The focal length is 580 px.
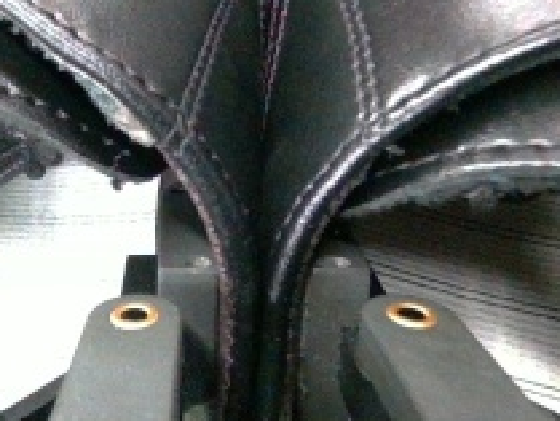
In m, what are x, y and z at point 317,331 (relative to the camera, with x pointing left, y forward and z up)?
(-0.005, 0.087, -0.018)

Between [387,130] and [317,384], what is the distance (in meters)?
0.040

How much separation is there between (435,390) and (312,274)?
0.077 ft

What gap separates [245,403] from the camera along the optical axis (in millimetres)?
89

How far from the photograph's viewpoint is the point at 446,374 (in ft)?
0.230

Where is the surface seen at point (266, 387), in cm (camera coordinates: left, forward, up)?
(0.2, 8.8, -2.6)

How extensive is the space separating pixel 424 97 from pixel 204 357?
47 millimetres

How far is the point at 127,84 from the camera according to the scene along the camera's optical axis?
72 millimetres

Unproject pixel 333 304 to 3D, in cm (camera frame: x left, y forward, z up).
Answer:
(-0.7, 8.6, -1.3)

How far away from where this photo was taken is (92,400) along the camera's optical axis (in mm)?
60

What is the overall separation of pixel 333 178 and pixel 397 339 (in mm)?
22

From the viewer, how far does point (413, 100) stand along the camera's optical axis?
7.3 centimetres

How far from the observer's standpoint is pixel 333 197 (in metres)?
0.078

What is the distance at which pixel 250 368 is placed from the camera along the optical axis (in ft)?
0.286

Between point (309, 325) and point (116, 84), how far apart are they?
4.4cm

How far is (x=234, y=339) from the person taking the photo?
8.4cm

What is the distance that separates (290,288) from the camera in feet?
0.272
